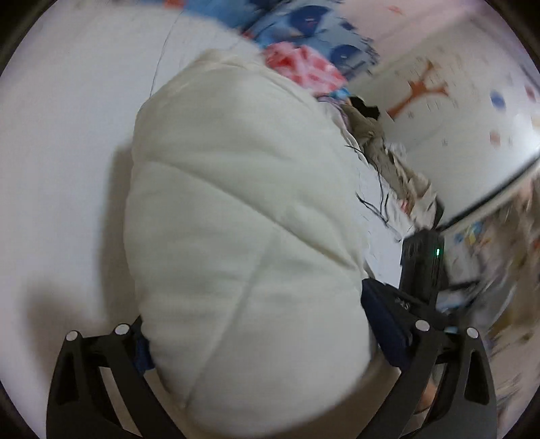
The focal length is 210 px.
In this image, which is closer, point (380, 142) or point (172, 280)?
point (172, 280)

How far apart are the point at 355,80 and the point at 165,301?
186.3 cm

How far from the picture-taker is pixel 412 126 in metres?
1.090

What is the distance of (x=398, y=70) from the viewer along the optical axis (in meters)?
1.017

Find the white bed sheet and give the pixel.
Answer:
(60, 162)

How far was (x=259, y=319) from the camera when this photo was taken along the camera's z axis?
6.1 cm

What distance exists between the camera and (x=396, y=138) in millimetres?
1204

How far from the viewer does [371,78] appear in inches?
47.31

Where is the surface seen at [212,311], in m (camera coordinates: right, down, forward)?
(-0.019, 0.028, 0.062)

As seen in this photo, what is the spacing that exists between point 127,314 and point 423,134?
1.630 m

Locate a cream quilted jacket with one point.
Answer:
(236,209)

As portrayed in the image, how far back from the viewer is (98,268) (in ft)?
0.329

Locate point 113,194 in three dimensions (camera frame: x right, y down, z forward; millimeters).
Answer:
(-122, -24, 127)

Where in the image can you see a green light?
(438, 252)

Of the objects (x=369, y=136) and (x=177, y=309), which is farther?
(x=369, y=136)

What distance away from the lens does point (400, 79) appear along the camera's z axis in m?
1.039

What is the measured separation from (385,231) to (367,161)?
35.3cm

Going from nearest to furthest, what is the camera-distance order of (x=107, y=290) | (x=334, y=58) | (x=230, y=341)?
(x=230, y=341) → (x=107, y=290) → (x=334, y=58)

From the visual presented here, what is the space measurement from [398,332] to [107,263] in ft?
0.553

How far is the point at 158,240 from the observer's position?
2.67 inches
